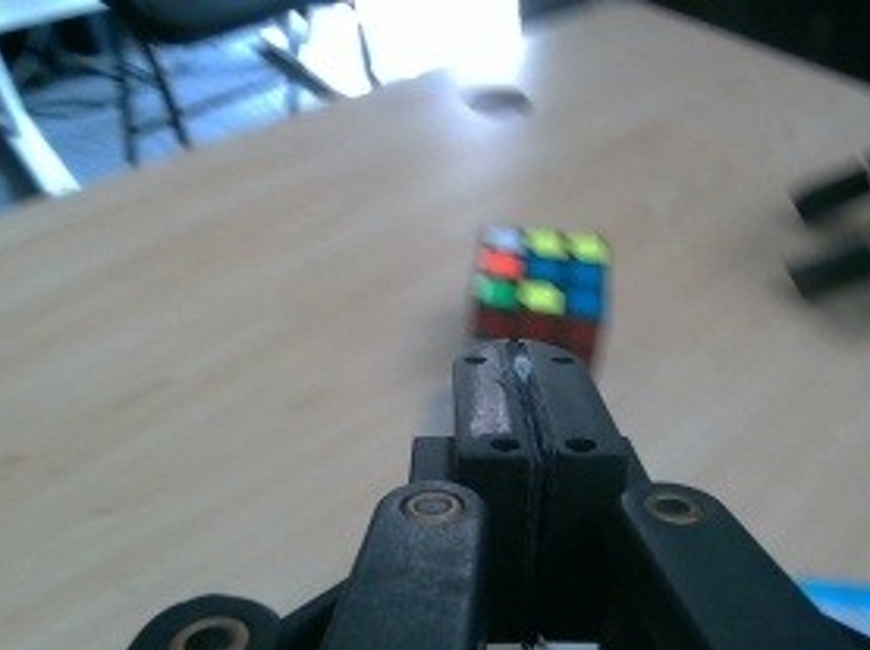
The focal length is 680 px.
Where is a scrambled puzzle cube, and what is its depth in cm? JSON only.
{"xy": [538, 281], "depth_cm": 29.2}
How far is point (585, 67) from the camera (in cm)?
56.3
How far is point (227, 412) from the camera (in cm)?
31.5
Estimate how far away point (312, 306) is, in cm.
36.4
